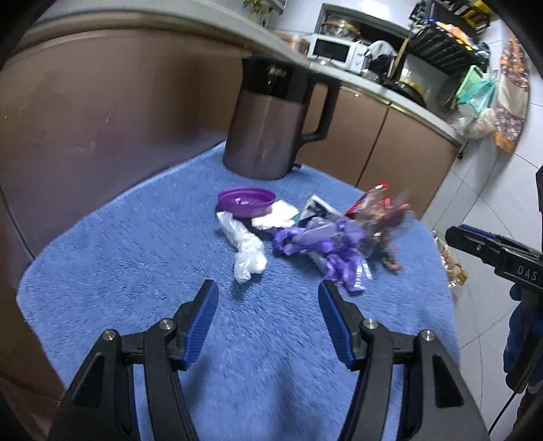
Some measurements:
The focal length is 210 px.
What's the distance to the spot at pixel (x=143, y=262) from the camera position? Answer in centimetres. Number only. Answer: 20.2
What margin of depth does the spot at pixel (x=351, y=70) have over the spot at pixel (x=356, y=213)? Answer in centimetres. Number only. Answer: 76.3
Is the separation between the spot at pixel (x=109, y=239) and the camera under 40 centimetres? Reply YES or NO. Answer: YES.
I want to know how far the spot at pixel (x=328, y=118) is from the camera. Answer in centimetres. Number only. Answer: 37.0
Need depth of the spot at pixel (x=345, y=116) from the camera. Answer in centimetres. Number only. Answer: 88.2
